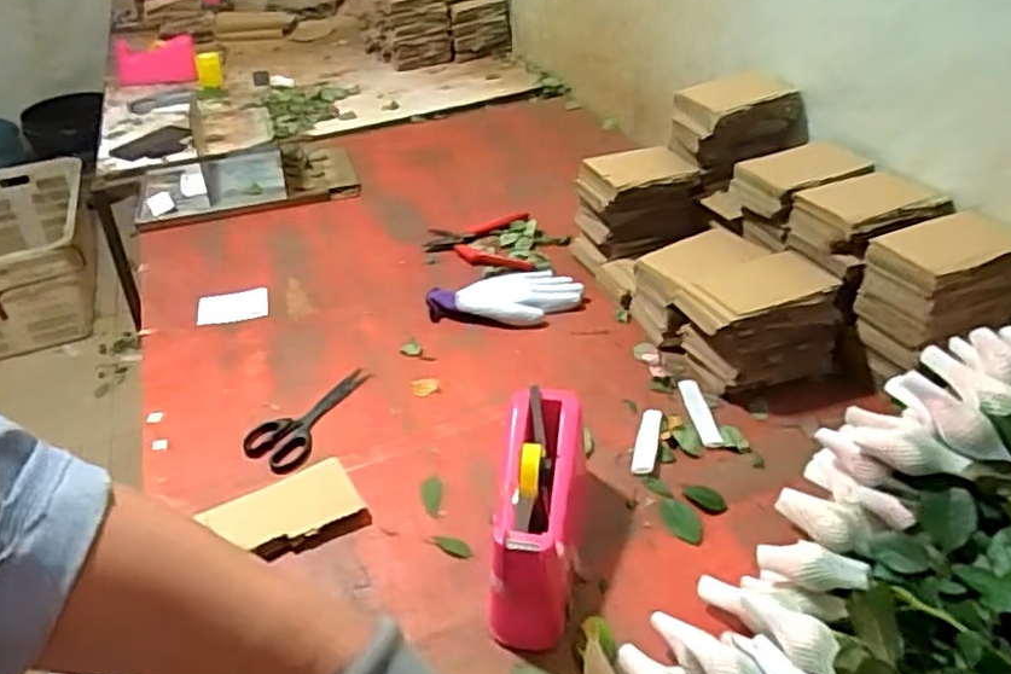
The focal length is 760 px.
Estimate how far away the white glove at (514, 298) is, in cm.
101.5
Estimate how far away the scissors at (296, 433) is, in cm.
87.8
